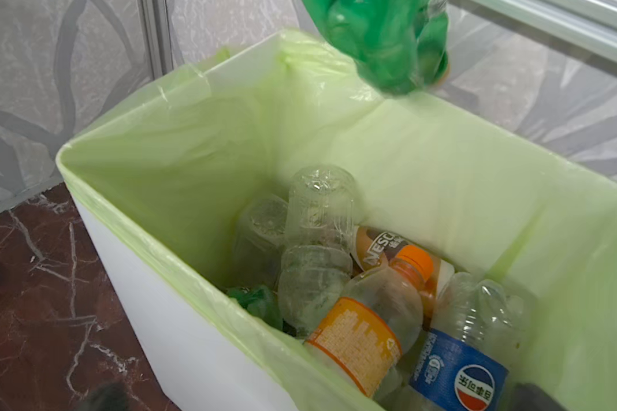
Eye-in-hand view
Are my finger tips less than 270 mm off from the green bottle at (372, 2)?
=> Yes.
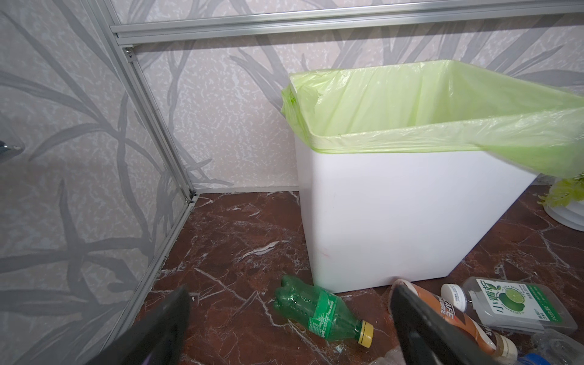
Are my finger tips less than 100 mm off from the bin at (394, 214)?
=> No.
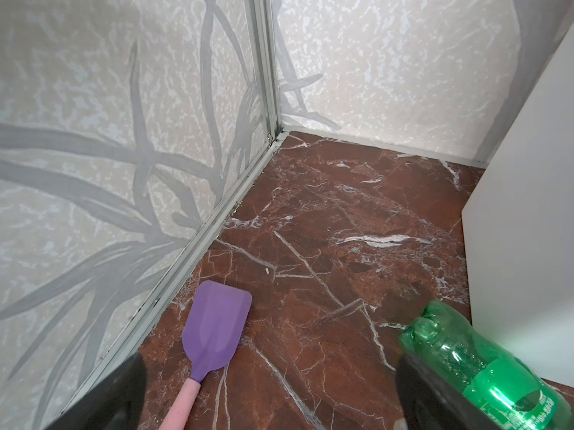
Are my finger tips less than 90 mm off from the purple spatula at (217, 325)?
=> No.
